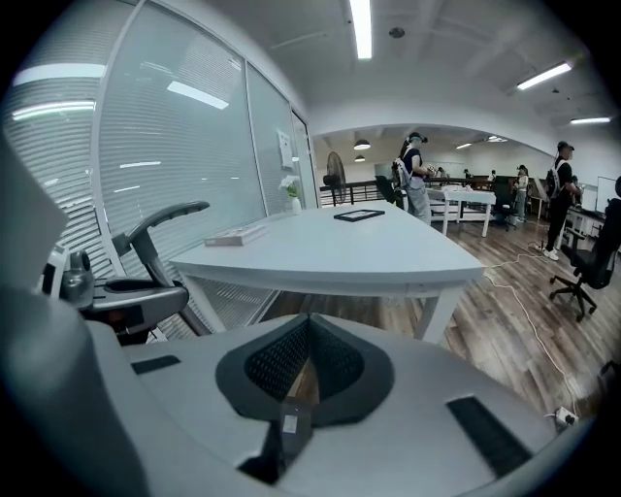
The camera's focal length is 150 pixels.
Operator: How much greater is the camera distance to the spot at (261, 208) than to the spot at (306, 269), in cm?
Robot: 87.5 centimetres
